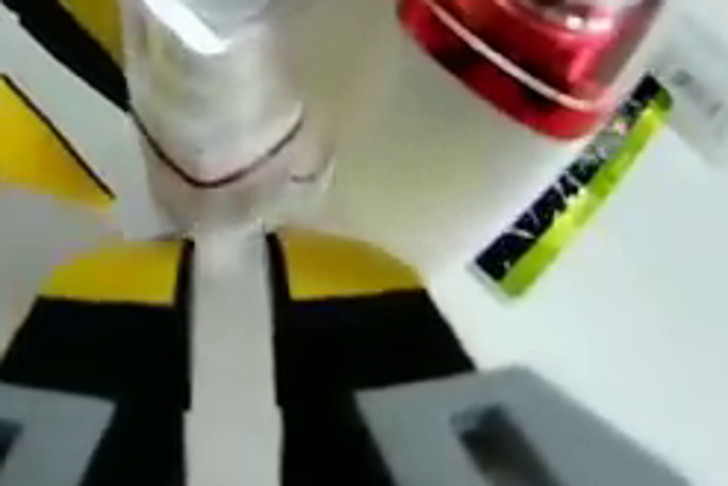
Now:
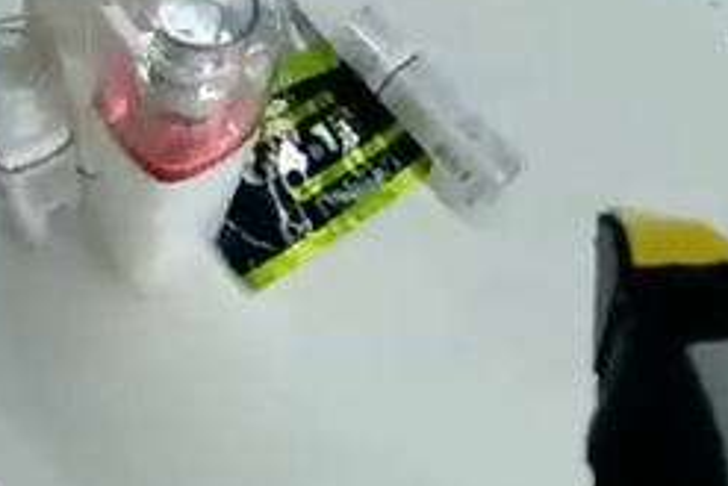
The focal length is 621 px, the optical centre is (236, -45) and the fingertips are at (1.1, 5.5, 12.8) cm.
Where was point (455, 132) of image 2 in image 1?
[702, 57]
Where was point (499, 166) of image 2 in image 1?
out of view
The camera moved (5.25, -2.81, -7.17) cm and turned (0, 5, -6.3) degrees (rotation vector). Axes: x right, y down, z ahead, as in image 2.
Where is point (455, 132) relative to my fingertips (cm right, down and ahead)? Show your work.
Same point in image 1: (702, 57)
Lens distortion: too large to triangulate
Depth by eye ≈ 28.0 cm
Right of the camera ≈ 10.7 cm
Down from the camera ≈ 8.6 cm
Offset = (right, down, depth) − fingertips = (10.7, 8.6, 28.0) − (1.1, 5.5, 12.8) = (9.6, 3.1, 15.2) cm
Between the fingers? no
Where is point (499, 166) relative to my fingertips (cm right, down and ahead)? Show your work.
Same point in image 1: out of view, so can't triangulate
Depth by eye ≈ 26.7 cm
Right of the camera ≈ 12.7 cm
Down from the camera ≈ 10.2 cm
Offset = (right, down, depth) − fingertips = (12.7, 10.2, 26.7) − (1.1, 5.5, 12.8) = (11.6, 4.7, 13.9) cm
Between the fingers? no
